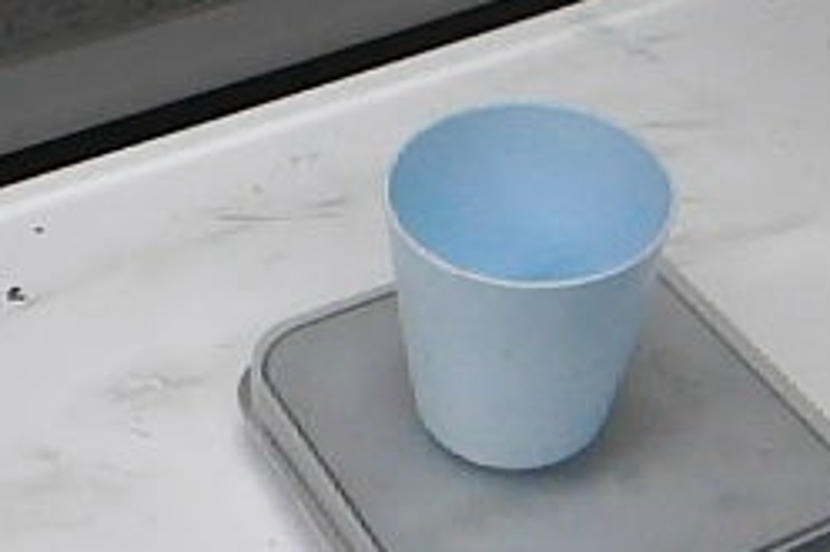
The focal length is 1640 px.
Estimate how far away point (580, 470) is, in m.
0.463
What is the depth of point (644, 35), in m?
0.686
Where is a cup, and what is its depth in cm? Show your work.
Location: (527, 209)
Opposite edges: (530, 105), (530, 466)
Size in the image = 466 - 105 = 361 px
Real size ≈ 9.9 cm
Distance = focal length × real size / size in the image = 1640 × 9.9 / 361 = 45.0 cm
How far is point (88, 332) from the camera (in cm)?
56.0
